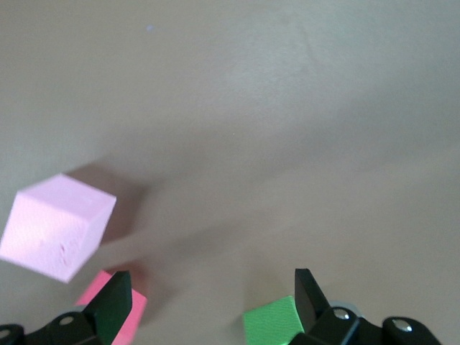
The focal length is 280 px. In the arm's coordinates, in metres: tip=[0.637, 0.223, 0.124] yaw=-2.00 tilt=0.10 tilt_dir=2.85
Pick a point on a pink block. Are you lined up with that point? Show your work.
Pink block: at (60, 215)
Spot straight below the gripper: (218, 204)
Offset right in the picture ≈ -0.124 m
Offset up in the picture ≈ 0.015 m (measured parallel to the ground, though from here the point appears below the landing spot)
Picture right, in the arm's axes = (cos(yaw), sin(yaw)) = (cos(-2.00), sin(-2.00)) = (-0.416, -0.909)
Picture up, in the arm's axes = (-sin(yaw), cos(yaw)) = (0.909, -0.416)
Move = offset right · picture right + offset up · picture up = -0.124 · (-0.416, -0.909) + 0.015 · (0.909, -0.416) = (0.065, 0.106) m
Goal = tip + move = (0.637, 0.223) + (0.065, 0.106) = (0.702, 0.329) m
Distance to move = √(0.065² + 0.106²) = 0.124 m
Lined up (within 0.02 m)? 0.124 ≥ 0.02, so no
